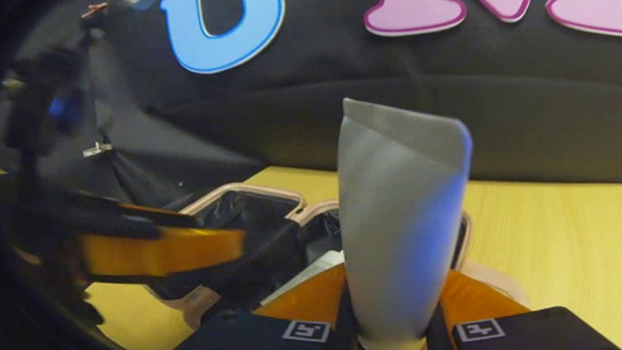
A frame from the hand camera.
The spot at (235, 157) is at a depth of 0.579 meters.
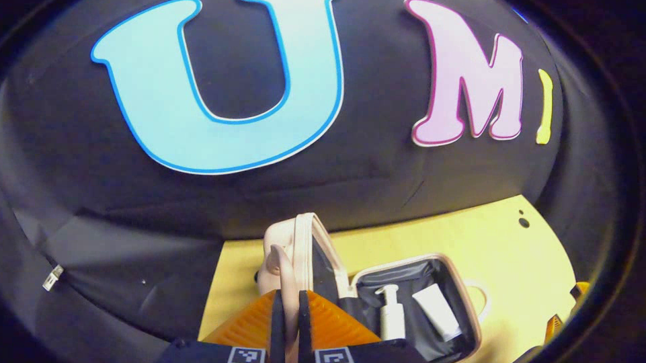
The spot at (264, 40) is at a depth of 0.197 meters.
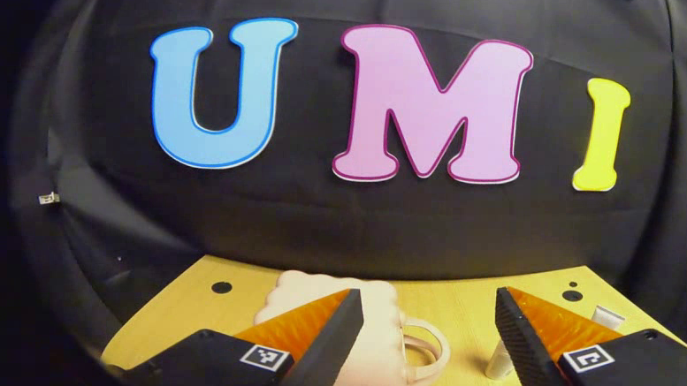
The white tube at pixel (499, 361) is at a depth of 0.311 meters.
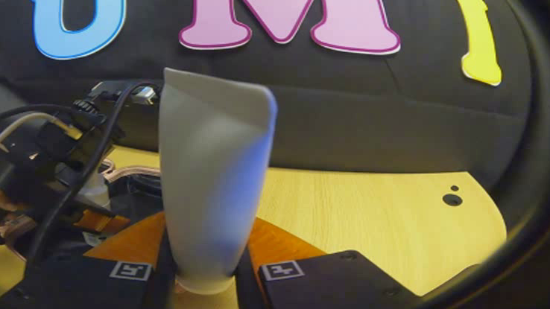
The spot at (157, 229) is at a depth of 0.107 meters.
